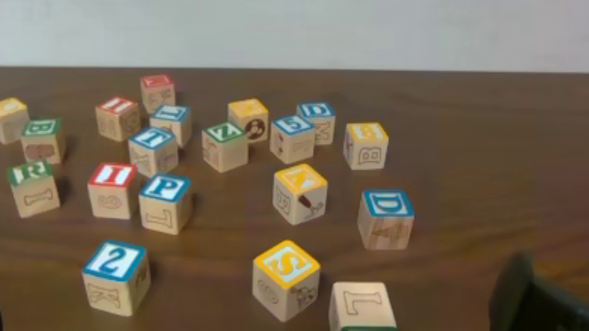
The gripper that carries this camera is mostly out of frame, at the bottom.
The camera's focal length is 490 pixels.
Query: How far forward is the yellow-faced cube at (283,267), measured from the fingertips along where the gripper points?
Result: 15.5 centimetres
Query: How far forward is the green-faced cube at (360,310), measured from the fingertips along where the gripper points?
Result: 12.7 centimetres
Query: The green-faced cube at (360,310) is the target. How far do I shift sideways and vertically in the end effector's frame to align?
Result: right 6.3 centimetres / down 11.7 centimetres
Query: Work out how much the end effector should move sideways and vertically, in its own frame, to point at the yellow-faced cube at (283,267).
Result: right 2.4 centimetres / down 11.0 centimetres
